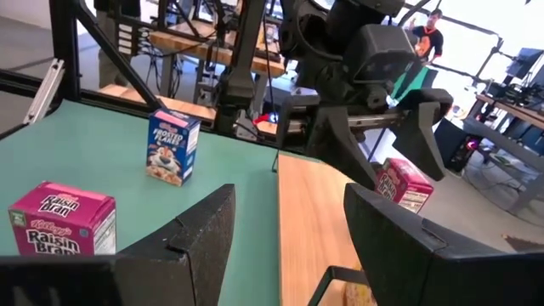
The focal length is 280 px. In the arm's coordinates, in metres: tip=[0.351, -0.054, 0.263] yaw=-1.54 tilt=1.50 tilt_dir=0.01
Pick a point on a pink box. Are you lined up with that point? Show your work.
Pink box: pixel (399, 184)
Spot straight below the gripper: below the image
Error right in the image: about 0.203 m
Error up in the image: about 0.241 m
Image right, in the arm's axes = (cos(yaw), sin(yaw)) = (cos(-1.54), sin(-1.54)) = (0.031, -1.000)
Image up, in the arm's axes = (-sin(yaw), cos(yaw)) = (1.000, 0.031)
Move = error right * image right + error up * image up = 0.203 * (0.031, -1.000) + 0.241 * (1.000, 0.031) = (0.247, -0.196) m
Target = tip + move = (0.351, -0.054) + (0.247, -0.196) = (0.598, -0.250) m
Length of the move = sqrt(0.247^2 + (-0.196)^2) = 0.315 m
Lined up (within 0.02 m)? 0.315 >= 0.02, so no
